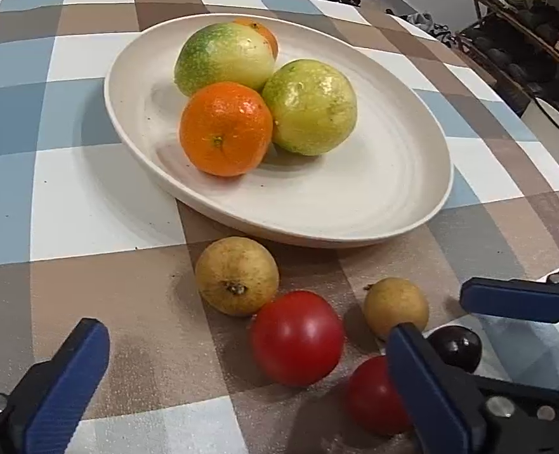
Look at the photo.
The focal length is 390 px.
Query: checking depth order, the point at (157, 178) or the point at (335, 139) nearer the camera?
A) the point at (157, 178)
B) the point at (335, 139)
Result: A
Query: Is the point at (98, 218) out past 0.1 m from the camera?
A) No
B) Yes
Result: B
Query: distance camera the point at (446, 260)
A) 2.165 m
B) 1.019 m
C) 0.226 m
D) 0.479 m
Result: C
Query: Let me know the depth of the point at (274, 23).
A) 0.167 m
B) 0.297 m
Result: B
